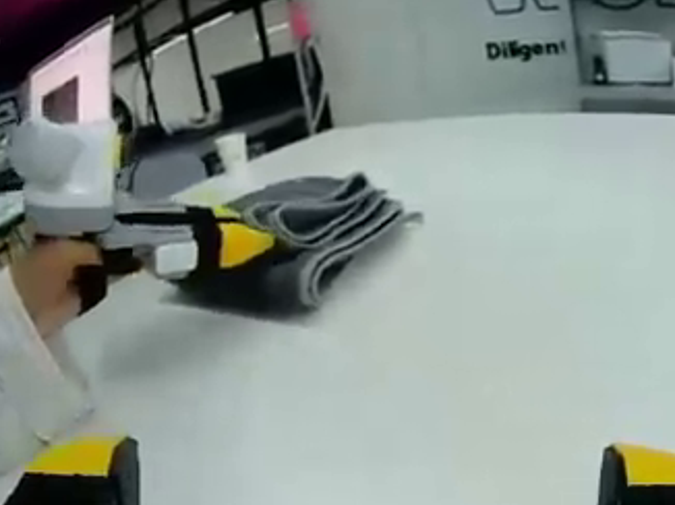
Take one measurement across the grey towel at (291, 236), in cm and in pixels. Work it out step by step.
Real size ~ 18.2 cm
Endpoints: (221, 301), (360, 174)
Size in the image = sqrt((360 - 221)**2 + (301 - 174)**2) = 188 px
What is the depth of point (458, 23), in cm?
246.0
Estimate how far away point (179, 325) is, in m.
0.351
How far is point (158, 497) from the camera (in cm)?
18.4
